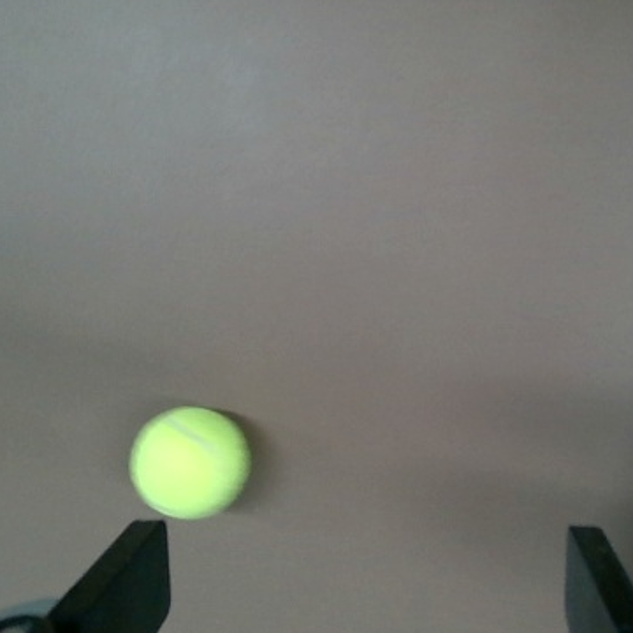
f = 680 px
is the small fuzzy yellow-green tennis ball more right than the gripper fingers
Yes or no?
No.
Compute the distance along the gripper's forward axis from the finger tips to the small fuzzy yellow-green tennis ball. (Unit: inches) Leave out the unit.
9.8
